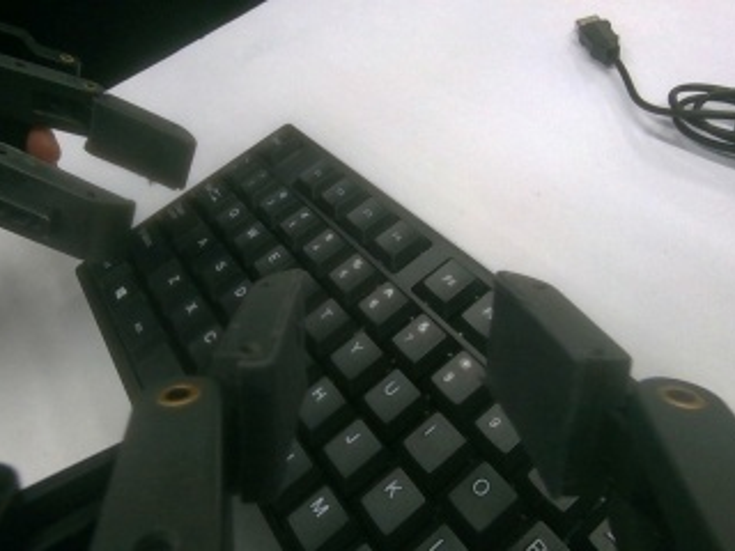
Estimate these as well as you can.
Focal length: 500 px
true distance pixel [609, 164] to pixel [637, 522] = 18.9 cm.
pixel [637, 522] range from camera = 6.6 cm.
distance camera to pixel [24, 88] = 18.0 cm.
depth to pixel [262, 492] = 7.3 cm.
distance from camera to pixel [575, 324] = 8.1 cm.
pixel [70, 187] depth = 13.6 cm.
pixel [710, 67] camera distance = 24.5 cm.
